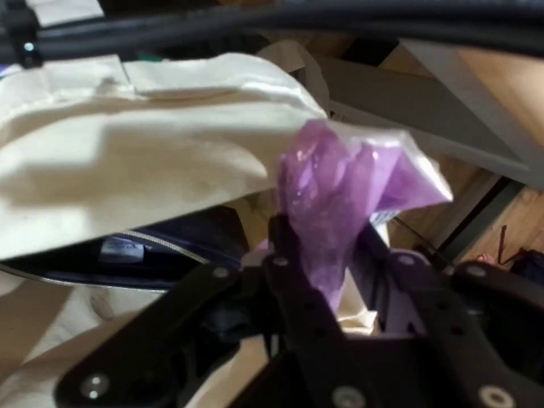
(1) What's the range from the camera to the purple package at pixel column 327, row 187, in millimetres? Just the number.
Solution: 142
(2) Compute the norm of the vector from the bag at pixel column 126, row 158 to the purple package at pixel column 327, row 187. Measure in millimetres. Just the number.
Solution: 74
(3) The spot at column 399, row 110 and the spot at column 337, row 172: which of them is farther from the lens?
Solution: spot at column 399, row 110
(4) depth of the spot at column 388, row 315
Measure in millimetres. Just the number.
Solution: 135
